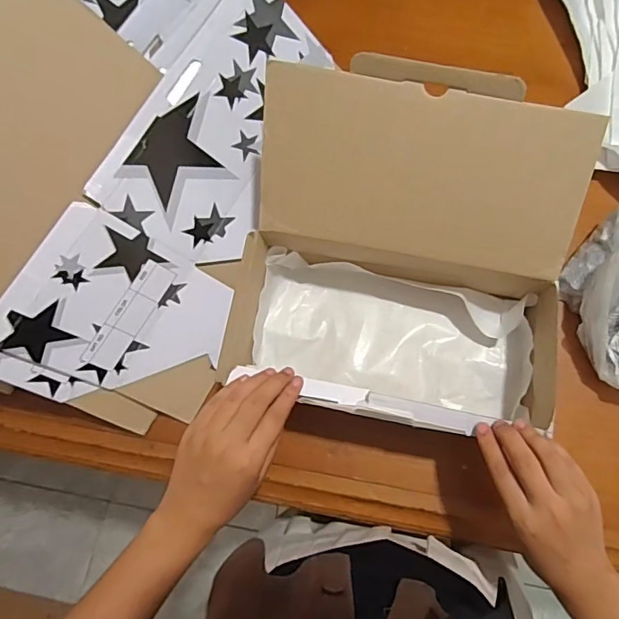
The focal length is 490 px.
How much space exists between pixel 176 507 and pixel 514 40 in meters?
0.644

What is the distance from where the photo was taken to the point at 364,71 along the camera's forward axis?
1.244 feet

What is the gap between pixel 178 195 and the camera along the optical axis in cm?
49.1

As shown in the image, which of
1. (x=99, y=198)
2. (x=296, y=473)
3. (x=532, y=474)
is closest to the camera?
(x=532, y=474)

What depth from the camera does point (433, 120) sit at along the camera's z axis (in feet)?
1.270

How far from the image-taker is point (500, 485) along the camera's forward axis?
36.1 cm

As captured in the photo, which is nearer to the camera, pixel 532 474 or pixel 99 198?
pixel 532 474

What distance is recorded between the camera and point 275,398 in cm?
41.1

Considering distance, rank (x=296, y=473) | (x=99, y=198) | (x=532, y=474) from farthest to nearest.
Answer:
(x=296, y=473) → (x=99, y=198) → (x=532, y=474)

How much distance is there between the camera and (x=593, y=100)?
1.658 ft

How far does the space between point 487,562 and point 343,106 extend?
48.9 cm

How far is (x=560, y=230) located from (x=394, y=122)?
0.172m

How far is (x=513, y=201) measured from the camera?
0.400 metres

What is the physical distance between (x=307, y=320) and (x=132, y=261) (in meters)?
0.180

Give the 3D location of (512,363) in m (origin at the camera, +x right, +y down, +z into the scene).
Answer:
(0.215, 0.056, 0.490)

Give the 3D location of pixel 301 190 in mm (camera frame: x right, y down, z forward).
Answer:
(-5, -109, 439)

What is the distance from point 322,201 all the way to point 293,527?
0.343 meters

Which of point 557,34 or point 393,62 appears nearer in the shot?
point 393,62

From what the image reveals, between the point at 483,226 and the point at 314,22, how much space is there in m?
0.382

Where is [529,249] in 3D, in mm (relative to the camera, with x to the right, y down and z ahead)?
(199, -54, 410)

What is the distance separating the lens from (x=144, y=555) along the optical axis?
15.26 inches

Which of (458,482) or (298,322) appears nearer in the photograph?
(458,482)

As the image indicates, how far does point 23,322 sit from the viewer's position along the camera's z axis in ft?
1.499
